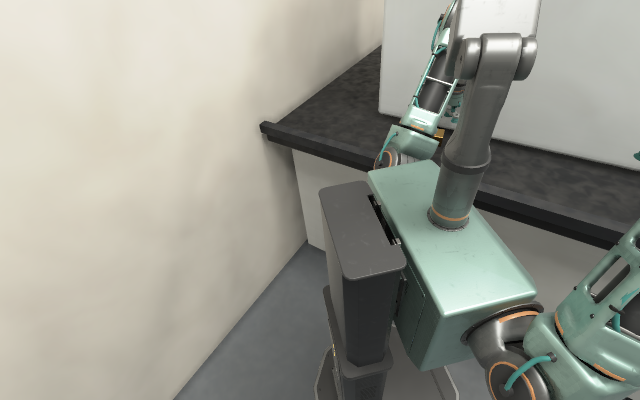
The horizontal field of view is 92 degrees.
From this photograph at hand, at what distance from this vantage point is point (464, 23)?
372 millimetres

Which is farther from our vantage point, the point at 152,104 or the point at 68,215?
the point at 152,104

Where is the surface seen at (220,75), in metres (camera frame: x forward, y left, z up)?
(1.097, 0.354, 0.443)

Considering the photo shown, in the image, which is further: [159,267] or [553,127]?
[159,267]

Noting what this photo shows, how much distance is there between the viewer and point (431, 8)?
1.01 metres

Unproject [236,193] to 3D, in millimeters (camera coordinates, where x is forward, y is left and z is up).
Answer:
(1372, 372, 29)

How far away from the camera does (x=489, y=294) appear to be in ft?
1.40

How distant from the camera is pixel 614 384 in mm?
331

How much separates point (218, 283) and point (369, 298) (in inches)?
46.45

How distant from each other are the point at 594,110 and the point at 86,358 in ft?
5.92

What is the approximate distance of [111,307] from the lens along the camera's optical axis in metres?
1.04

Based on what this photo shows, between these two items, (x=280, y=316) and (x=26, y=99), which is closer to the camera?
(x=26, y=99)

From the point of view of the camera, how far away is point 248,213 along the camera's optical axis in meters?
1.49

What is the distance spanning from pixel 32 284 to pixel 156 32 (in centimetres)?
76.4

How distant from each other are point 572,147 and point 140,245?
4.921 ft

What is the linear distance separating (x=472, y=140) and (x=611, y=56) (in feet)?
2.69

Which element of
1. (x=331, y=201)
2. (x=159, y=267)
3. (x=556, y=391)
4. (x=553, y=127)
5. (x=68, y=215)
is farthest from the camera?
(x=159, y=267)

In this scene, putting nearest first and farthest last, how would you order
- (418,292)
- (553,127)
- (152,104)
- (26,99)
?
(418,292), (26,99), (152,104), (553,127)

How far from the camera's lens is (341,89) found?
5.312ft

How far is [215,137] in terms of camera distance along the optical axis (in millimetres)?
1170

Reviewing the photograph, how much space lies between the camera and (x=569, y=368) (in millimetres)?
345

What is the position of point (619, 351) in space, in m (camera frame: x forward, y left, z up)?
(0.321, -0.312, -0.158)

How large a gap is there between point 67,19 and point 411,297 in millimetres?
949
